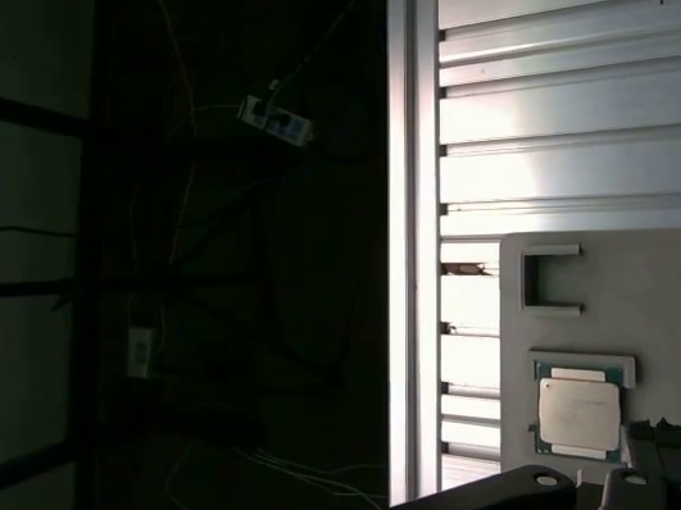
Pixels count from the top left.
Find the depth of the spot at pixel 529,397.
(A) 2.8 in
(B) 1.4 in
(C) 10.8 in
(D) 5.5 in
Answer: C
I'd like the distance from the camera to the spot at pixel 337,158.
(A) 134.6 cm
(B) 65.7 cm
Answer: A
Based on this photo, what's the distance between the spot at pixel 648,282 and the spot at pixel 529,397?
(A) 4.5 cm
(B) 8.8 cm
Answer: B
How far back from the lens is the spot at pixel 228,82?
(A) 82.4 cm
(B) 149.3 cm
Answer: B
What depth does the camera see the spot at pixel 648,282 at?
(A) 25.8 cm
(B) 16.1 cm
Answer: A
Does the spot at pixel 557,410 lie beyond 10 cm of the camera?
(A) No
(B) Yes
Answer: B
